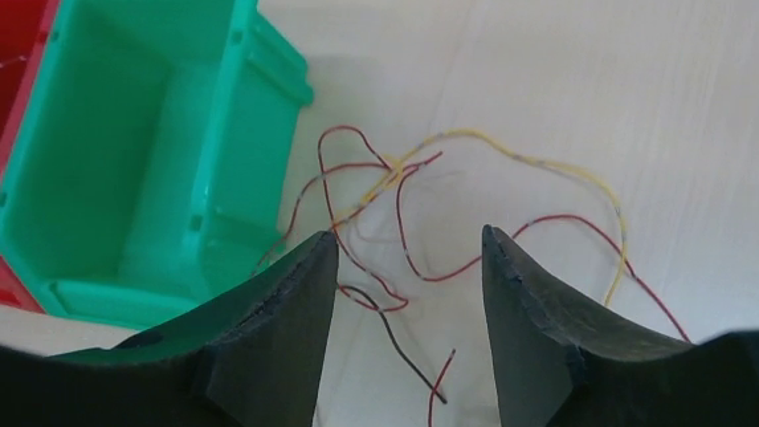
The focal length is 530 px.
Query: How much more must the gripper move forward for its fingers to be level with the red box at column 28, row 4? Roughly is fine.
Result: Looks like 7 inches.
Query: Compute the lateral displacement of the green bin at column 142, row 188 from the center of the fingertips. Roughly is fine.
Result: About 7 inches left, I think.
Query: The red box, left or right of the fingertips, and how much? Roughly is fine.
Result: That's 9 inches left.
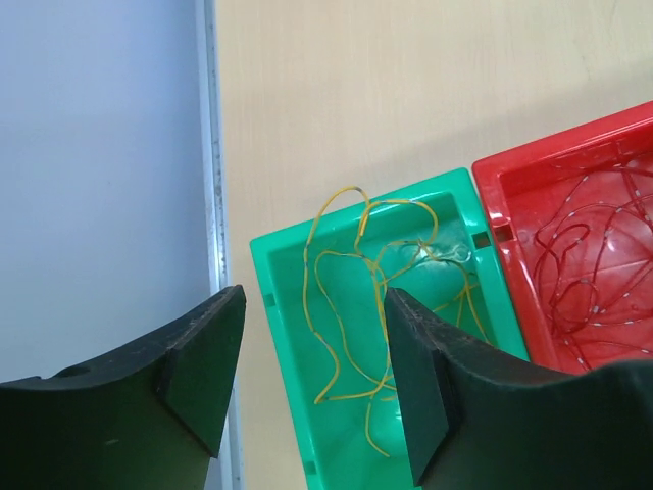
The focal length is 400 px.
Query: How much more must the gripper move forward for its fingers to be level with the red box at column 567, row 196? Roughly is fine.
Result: Looks like 3 inches.
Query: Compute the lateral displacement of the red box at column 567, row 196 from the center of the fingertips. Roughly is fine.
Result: About 6 inches right, I think.
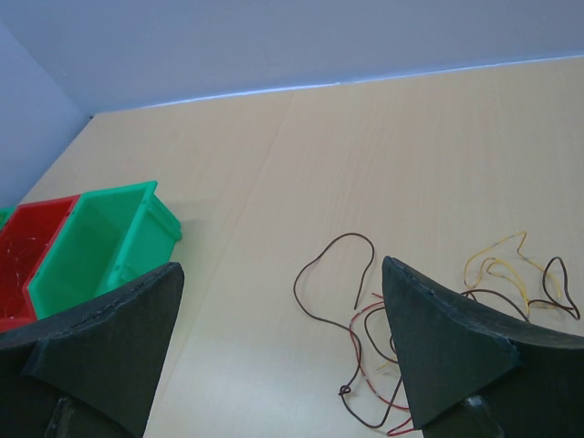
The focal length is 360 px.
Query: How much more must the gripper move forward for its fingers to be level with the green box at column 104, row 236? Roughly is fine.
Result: Looks like 9 inches.
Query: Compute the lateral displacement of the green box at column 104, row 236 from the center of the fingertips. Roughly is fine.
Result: About 10 inches left, I think.
